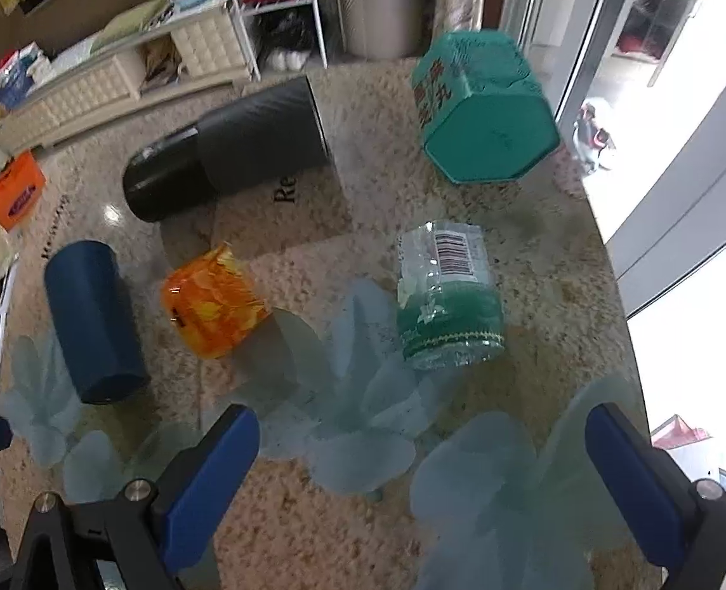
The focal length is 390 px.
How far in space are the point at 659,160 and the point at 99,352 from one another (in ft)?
5.89

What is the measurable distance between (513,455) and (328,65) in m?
1.71

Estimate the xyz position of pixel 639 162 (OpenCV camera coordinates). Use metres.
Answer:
(1.079, -0.541, 1.198)

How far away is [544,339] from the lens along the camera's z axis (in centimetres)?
25.7

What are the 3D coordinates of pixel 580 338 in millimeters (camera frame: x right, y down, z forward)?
(159, 32, 253)

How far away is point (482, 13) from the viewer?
1.16 m

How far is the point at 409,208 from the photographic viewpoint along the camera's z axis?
0.31m

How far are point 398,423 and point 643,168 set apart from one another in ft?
5.04

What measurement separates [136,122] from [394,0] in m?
1.26

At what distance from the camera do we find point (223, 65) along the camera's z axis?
56.57 inches

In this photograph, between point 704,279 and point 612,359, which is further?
point 704,279

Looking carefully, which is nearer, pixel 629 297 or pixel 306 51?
pixel 629 297

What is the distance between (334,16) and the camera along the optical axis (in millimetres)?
1336

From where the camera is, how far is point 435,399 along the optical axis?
9.91 inches

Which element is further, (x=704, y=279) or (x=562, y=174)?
(x=704, y=279)

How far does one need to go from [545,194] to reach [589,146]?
1.02 meters

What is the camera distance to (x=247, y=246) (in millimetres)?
312

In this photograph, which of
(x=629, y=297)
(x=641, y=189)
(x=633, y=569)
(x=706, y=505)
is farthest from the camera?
(x=641, y=189)

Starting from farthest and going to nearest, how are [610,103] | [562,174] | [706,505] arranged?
[610,103], [562,174], [706,505]

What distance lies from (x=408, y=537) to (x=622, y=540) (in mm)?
158

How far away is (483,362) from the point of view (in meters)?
0.26

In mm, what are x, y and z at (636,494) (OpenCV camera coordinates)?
(62, 48, 66)

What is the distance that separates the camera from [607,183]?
3.824 ft
